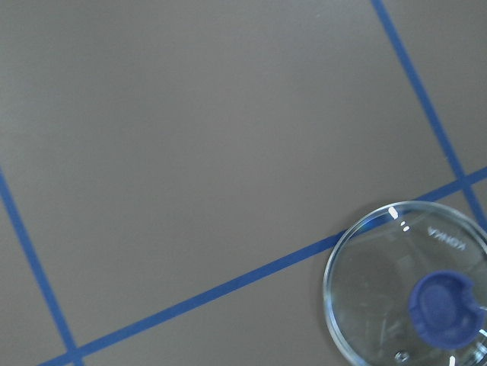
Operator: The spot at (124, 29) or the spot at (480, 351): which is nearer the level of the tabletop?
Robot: spot at (124, 29)
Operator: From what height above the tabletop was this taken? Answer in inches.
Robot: 13.3
